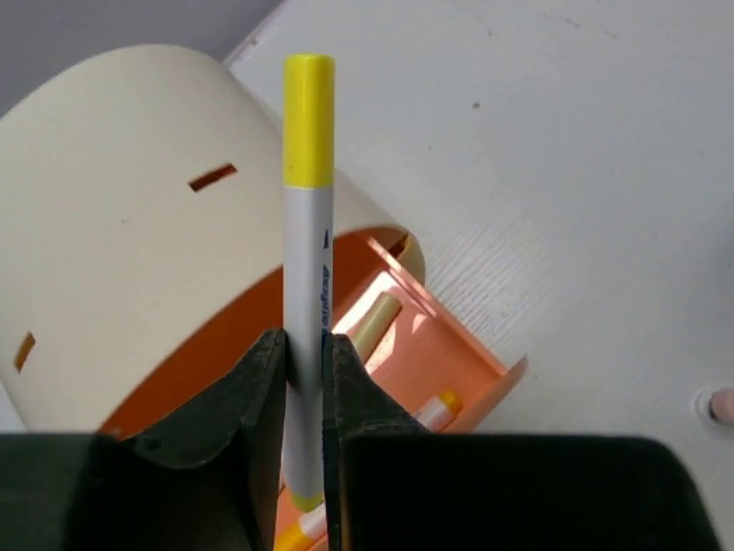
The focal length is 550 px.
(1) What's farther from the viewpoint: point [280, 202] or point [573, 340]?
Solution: Point [573, 340]
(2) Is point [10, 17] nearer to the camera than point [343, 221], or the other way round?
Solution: Point [343, 221]
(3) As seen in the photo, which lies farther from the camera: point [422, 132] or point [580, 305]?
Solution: Point [422, 132]
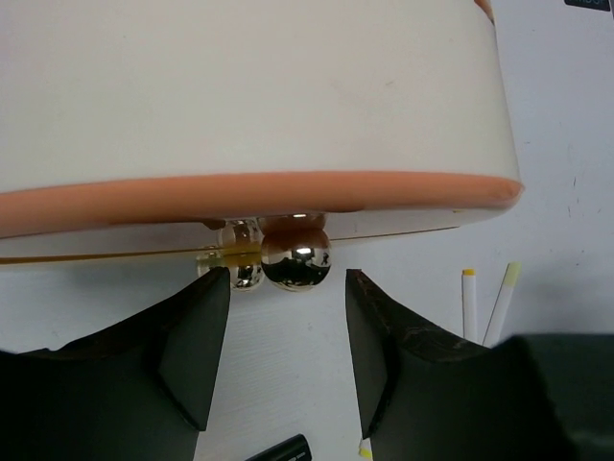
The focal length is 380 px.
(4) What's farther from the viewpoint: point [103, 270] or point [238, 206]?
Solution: Point [103, 270]
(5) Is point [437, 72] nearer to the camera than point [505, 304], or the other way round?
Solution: Point [437, 72]
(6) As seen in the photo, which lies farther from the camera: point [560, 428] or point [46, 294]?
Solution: Point [46, 294]
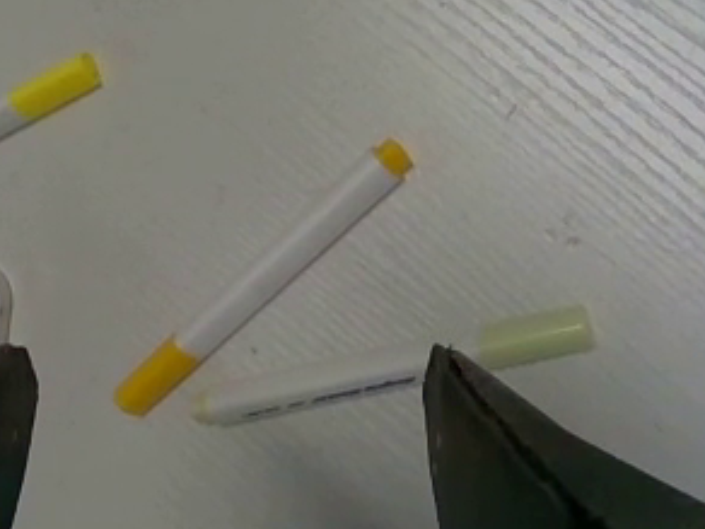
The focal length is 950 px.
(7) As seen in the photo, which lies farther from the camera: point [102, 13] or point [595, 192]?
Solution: Point [102, 13]
